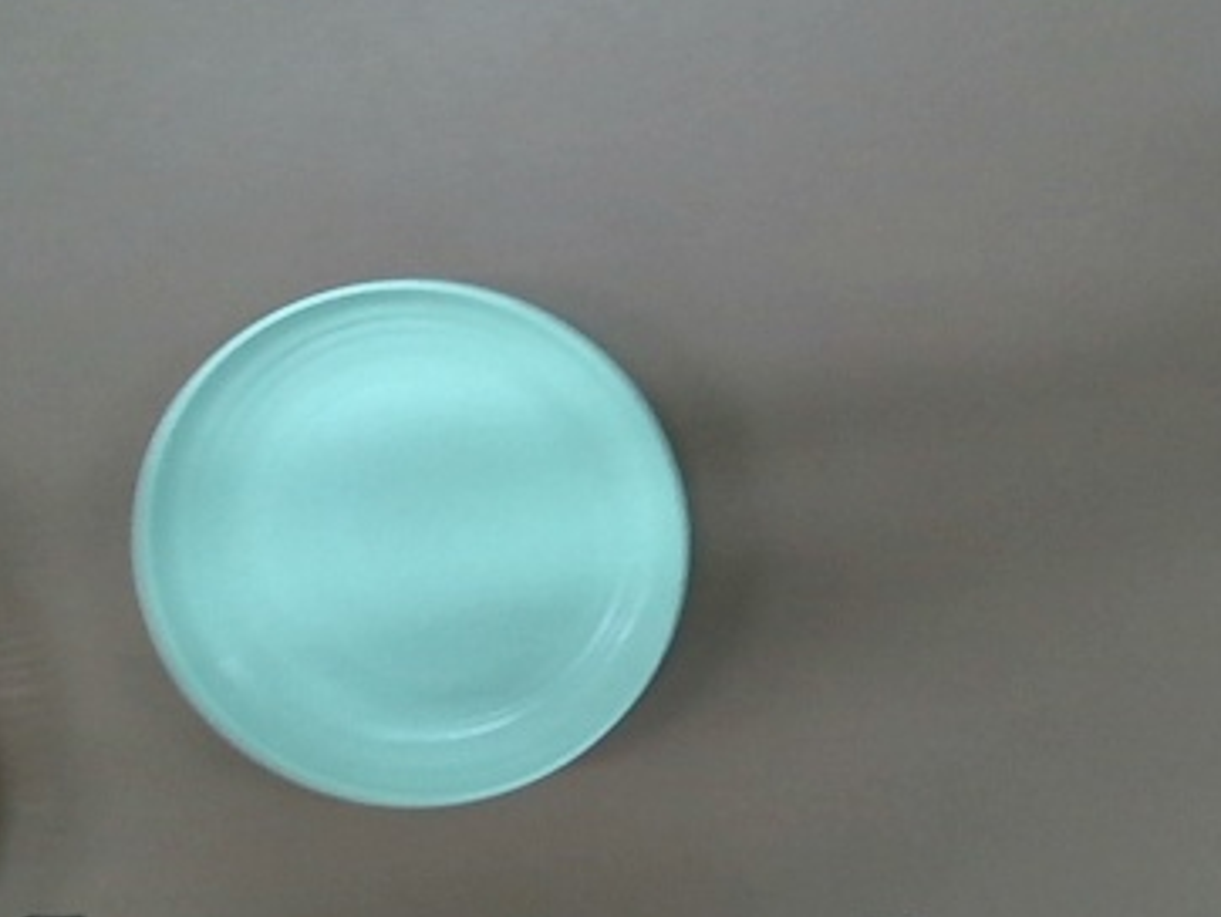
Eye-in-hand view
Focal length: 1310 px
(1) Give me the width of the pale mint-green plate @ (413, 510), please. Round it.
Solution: 20 cm
